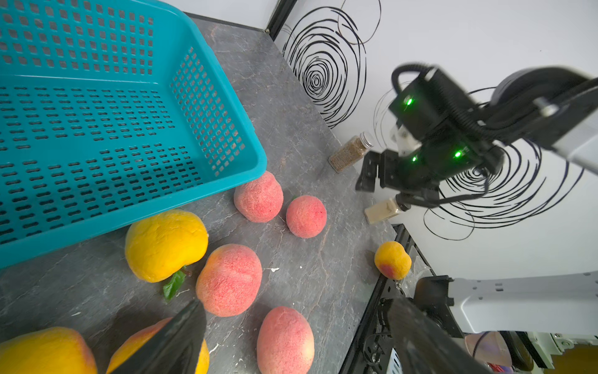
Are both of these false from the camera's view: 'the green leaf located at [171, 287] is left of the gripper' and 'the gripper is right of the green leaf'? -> no
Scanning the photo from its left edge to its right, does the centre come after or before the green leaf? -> after
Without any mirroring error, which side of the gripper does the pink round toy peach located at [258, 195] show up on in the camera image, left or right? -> left
